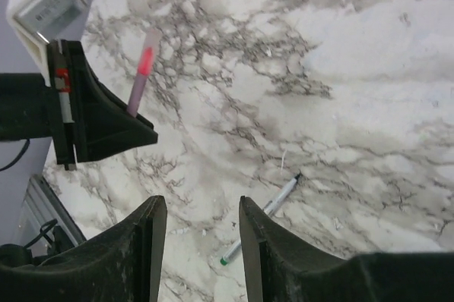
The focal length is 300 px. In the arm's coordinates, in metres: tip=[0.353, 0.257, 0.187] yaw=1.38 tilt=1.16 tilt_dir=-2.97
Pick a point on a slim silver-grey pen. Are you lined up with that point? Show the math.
Slim silver-grey pen: pixel (275, 203)
Where the gripper would land if lowered straight down: (321, 207)
Error right in the image ≈ -0.043 m
Error up in the image ≈ 0.005 m
Image right, in the arm's axes = (cos(yaw), sin(yaw)) = (cos(1.38), sin(1.38)) = (0.190, 0.982)
Image up, in the arm's axes = (-sin(yaw), cos(yaw)) = (-0.982, 0.190)
Move = error right × image right + error up × image up = -0.043 × (0.190, 0.982) + 0.005 × (-0.982, 0.190) = (-0.013, -0.041) m
Goal = tip + move = (0.353, 0.257) + (-0.013, -0.041) = (0.340, 0.216) m
Length of the move = √((-0.013)² + (-0.041)²) = 0.043 m
Lined up (within 0.02 m)? 0.043 ≥ 0.02, so no
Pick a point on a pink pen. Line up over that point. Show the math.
Pink pen: pixel (145, 70)
Where the gripper would land if lowered straight down: (321, 207)
Error right in the image ≈ -0.111 m
Error up in the image ≈ 0.126 m
Image right, in the arm's axes = (cos(yaw), sin(yaw)) = (cos(1.38), sin(1.38)) = (0.190, 0.982)
Image up, in the arm's axes = (-sin(yaw), cos(yaw)) = (-0.982, 0.190)
Move = error right × image right + error up × image up = -0.111 × (0.190, 0.982) + 0.126 × (-0.982, 0.190) = (-0.145, -0.085) m
Goal = tip + move = (0.353, 0.257) + (-0.145, -0.085) = (0.208, 0.172) m
Length of the move = √((-0.145)² + (-0.085)²) = 0.168 m
Lined up before the move (within 0.02 m)? 0.168 ≥ 0.02, so no
